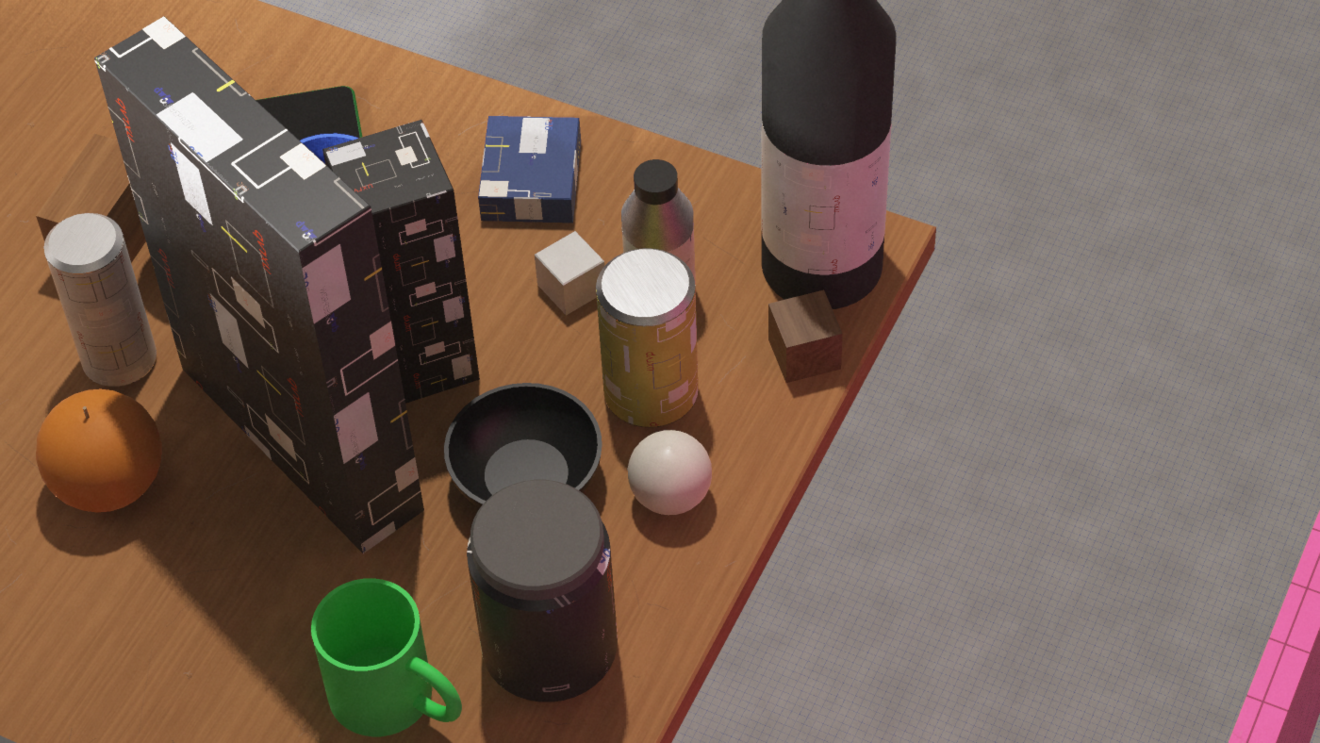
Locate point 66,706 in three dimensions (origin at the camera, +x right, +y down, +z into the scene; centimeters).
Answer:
(-38.4, 21.7, 171.8)

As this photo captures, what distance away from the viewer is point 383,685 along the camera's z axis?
165.0cm

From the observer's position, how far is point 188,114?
1598mm

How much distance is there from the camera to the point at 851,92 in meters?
1.721

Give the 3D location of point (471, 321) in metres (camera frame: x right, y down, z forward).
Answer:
(-0.129, -0.034, 1.816)

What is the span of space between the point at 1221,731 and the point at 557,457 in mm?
1119

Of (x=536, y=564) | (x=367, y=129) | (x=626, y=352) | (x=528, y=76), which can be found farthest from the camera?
(x=528, y=76)

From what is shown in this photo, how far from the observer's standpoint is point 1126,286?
3.040 m

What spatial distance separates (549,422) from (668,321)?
0.135 m

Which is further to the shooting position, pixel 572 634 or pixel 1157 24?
pixel 1157 24

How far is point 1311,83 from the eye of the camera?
3222 mm

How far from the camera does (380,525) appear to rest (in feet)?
5.823

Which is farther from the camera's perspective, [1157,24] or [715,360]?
[1157,24]

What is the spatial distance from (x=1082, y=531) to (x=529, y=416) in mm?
1153

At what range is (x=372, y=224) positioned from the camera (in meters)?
1.563

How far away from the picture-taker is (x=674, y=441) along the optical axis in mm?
1762

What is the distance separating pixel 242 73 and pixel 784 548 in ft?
3.271

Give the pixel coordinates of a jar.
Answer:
[543, 590]
